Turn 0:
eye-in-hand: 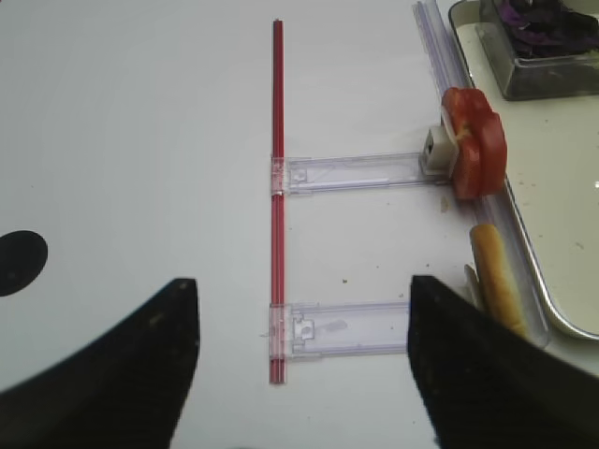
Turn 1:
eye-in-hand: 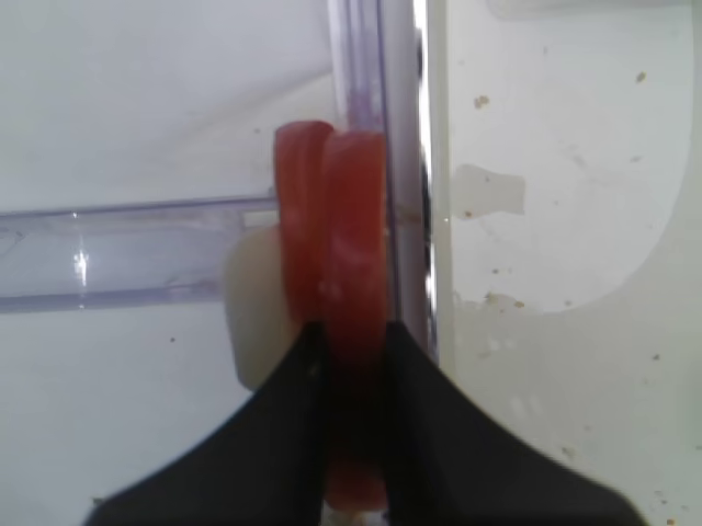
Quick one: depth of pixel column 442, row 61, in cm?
It's roughly 15.5 cm from the lens.
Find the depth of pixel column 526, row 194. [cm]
Roughly 16.6 cm from the viewpoint.
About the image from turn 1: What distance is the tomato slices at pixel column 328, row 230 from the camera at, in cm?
Looks like 10.4 cm.
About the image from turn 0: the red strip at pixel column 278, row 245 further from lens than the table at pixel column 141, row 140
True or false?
False.
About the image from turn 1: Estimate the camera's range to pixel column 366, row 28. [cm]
It's about 15.5 cm away.
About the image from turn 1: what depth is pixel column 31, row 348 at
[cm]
I'd say 19.2 cm.
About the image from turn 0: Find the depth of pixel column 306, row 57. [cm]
I'd say 49.6 cm.
